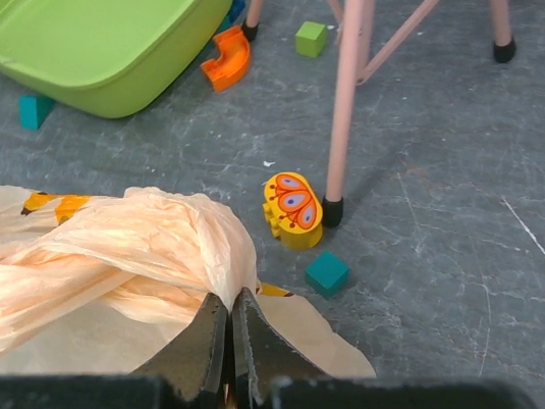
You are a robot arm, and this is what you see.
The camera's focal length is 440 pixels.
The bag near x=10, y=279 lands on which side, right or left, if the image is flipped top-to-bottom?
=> left
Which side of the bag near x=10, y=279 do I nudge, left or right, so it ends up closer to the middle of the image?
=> left
